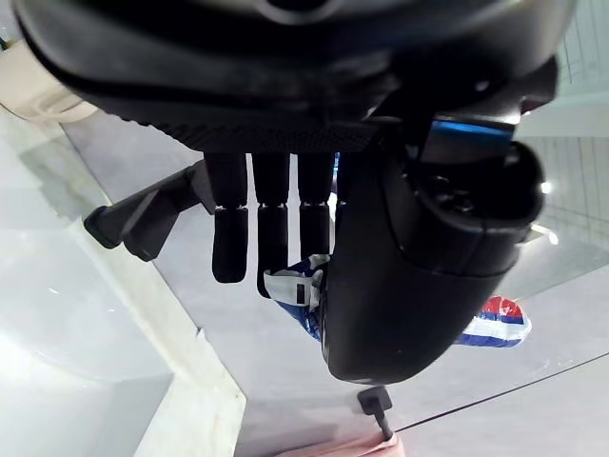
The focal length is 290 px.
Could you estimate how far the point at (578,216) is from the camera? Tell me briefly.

About 47.4 cm.

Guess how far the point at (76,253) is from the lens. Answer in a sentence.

That's 33.3 cm.

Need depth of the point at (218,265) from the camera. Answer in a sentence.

That's 15.2 cm.

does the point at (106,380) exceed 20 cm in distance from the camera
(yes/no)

Yes

